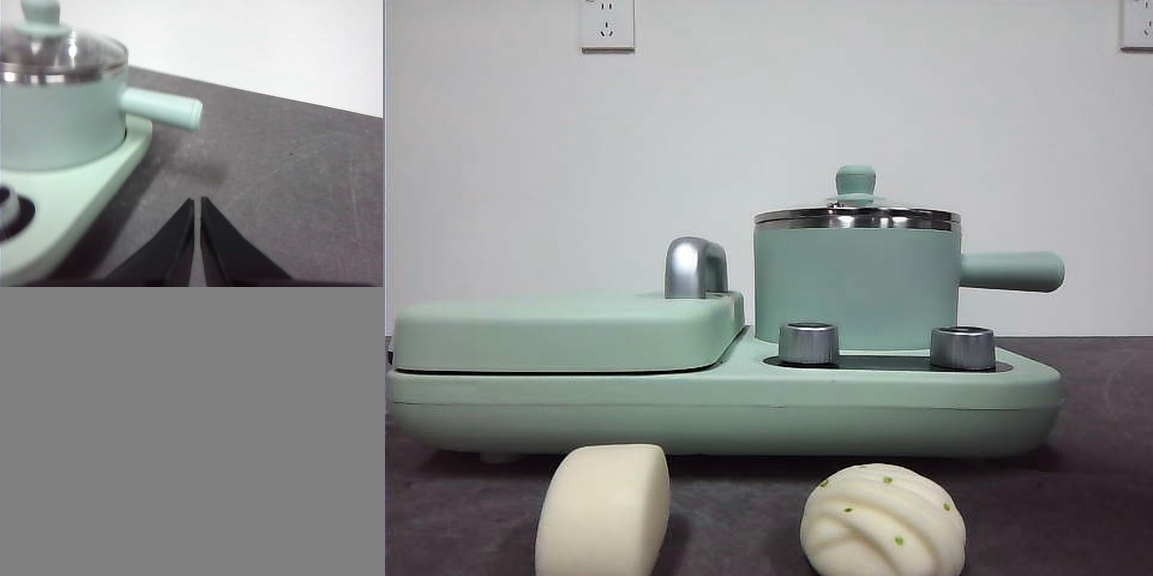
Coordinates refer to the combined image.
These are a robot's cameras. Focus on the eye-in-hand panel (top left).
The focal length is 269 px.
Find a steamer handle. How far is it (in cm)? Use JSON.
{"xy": [161, 108], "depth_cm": 25.9}
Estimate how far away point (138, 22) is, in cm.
69.3
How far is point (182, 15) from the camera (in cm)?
66.5
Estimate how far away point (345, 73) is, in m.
0.64
